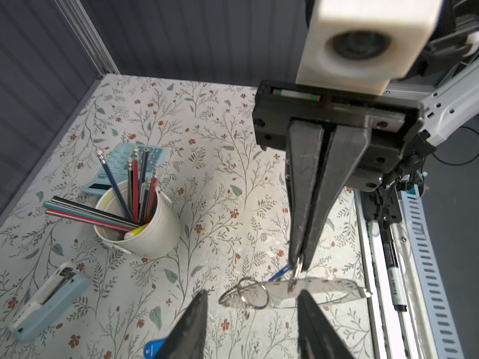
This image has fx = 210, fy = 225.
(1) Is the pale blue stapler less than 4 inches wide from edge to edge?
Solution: Yes
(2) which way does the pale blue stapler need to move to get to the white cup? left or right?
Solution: right
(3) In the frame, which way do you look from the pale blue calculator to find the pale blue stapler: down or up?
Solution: down
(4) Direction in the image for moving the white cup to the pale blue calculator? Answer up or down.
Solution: up
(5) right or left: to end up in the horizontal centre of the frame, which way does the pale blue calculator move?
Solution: right
